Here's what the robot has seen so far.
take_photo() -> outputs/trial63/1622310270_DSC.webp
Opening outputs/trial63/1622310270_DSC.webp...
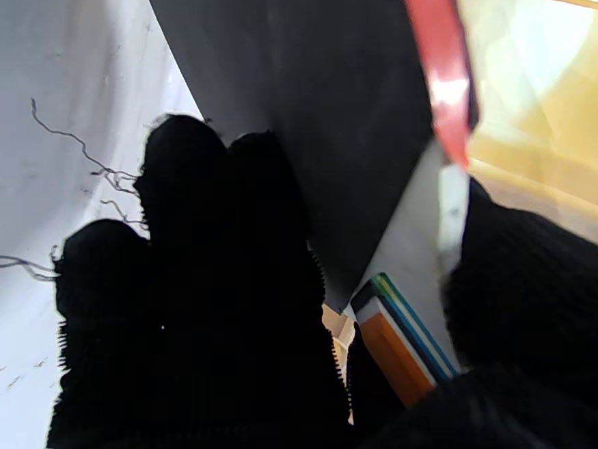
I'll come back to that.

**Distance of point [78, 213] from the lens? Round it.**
20 centimetres

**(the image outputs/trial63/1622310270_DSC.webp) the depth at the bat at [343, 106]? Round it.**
7 centimetres

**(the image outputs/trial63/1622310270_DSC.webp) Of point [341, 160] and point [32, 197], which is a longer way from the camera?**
point [32, 197]

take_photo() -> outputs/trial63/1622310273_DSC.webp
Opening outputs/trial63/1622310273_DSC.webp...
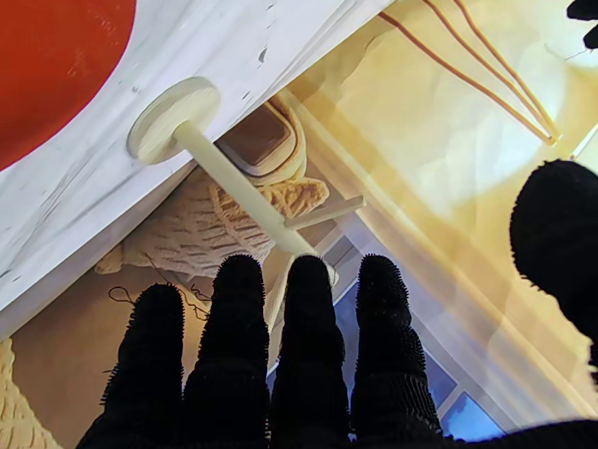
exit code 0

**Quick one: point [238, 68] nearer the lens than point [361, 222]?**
yes

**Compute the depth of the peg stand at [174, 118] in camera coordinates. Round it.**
30 centimetres

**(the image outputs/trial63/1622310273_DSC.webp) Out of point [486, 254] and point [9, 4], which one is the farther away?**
point [486, 254]

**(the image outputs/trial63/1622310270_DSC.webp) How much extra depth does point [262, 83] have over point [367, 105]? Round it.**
3 centimetres

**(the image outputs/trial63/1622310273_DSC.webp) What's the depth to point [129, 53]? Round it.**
21 centimetres

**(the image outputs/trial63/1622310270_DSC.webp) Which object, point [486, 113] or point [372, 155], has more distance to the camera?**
point [486, 113]

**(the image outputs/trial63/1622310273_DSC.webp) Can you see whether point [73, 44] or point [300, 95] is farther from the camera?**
point [300, 95]

